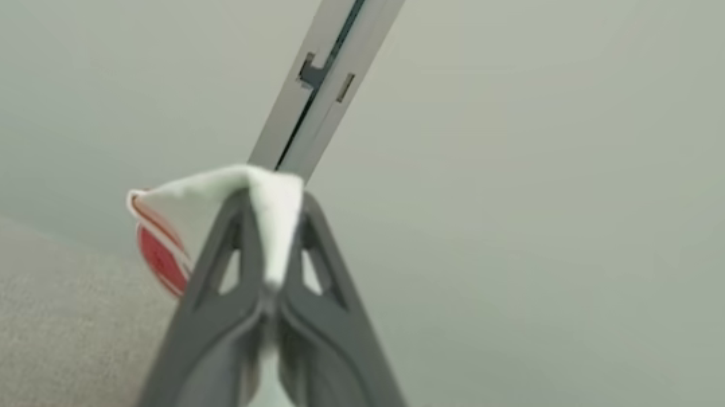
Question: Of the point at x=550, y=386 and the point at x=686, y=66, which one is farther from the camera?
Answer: point at x=550, y=386

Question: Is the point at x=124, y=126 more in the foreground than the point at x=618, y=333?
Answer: yep

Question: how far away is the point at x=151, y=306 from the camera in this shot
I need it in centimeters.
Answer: 40.0

